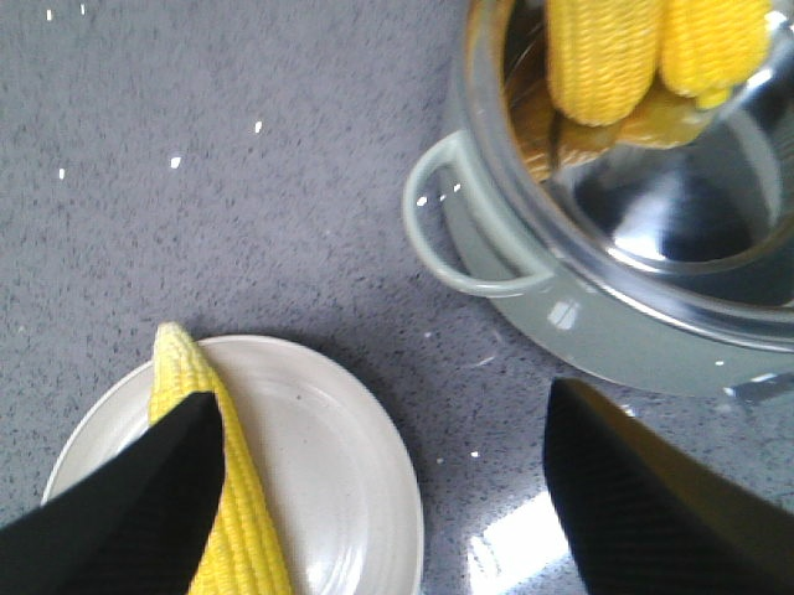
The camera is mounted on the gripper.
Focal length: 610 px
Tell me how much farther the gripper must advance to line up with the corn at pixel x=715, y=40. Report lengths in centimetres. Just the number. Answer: 19.4
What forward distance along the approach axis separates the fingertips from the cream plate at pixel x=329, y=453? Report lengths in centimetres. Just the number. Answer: 17.4
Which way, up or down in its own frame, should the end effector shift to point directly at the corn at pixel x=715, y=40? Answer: up
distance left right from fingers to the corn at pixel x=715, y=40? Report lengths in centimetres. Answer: right by 15.3
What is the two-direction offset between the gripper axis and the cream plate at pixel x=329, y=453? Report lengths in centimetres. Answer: left by 2.6, down by 14.2
